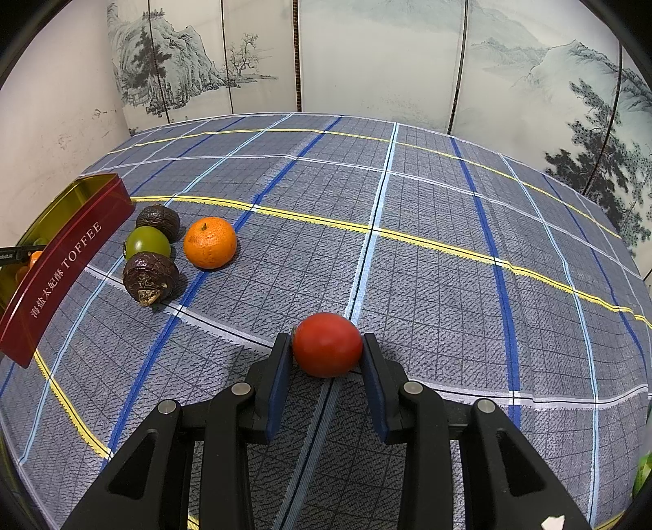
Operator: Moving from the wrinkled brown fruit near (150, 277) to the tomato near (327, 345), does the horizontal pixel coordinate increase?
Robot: yes
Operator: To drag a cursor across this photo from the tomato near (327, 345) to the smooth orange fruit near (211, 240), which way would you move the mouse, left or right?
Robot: left
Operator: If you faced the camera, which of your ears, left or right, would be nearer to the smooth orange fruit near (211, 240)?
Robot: right
